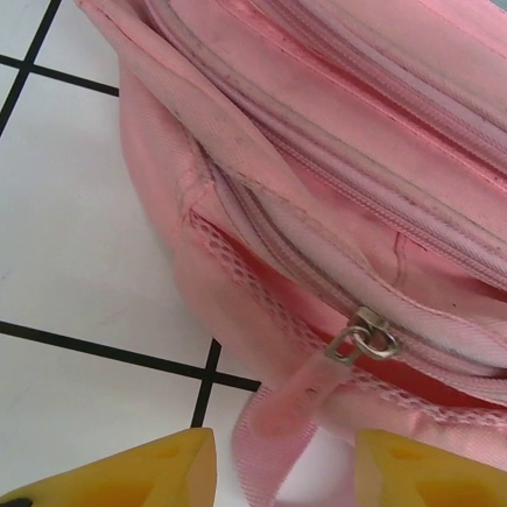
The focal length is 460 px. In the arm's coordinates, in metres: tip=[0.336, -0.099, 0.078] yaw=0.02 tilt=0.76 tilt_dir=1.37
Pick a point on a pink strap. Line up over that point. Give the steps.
Pink strap: pixel (270, 467)
Where the gripper would land: (245, 436)
Error right in the picture ~ 0.009 m
Error up in the picture ~ -0.010 m
Picture right, in the arm's axes = (cos(yaw), sin(yaw)) = (cos(0.02), sin(0.02)) = (1.000, 0.020)
Picture up, in the arm's axes = (-sin(yaw), cos(yaw)) = (-0.020, 1.000)
Move = error right * picture right + error up * picture up = 0.009 * (1.000, 0.020) + (-0.010) * (-0.020, 1.000) = (0.009, -0.010) m
New position = tip + move = (0.336, -0.099) + (0.009, -0.010) = (0.345, -0.109) m
Length of the move = sqrt(0.009**2 + (-0.010)**2) = 0.013 m
Already lined up (within 0.02 m)? 0.013 < 0.02, so yes
